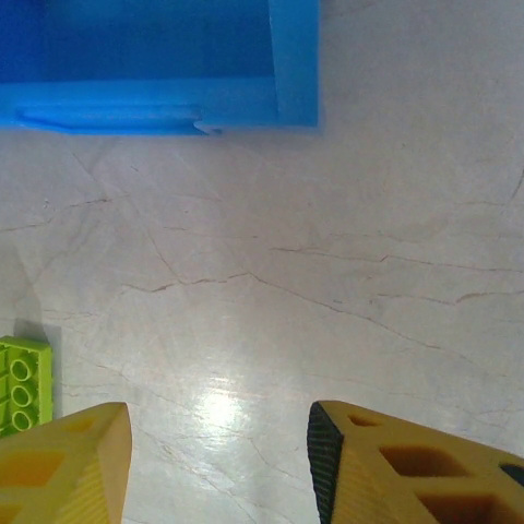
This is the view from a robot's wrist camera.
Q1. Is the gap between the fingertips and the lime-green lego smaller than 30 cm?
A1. yes

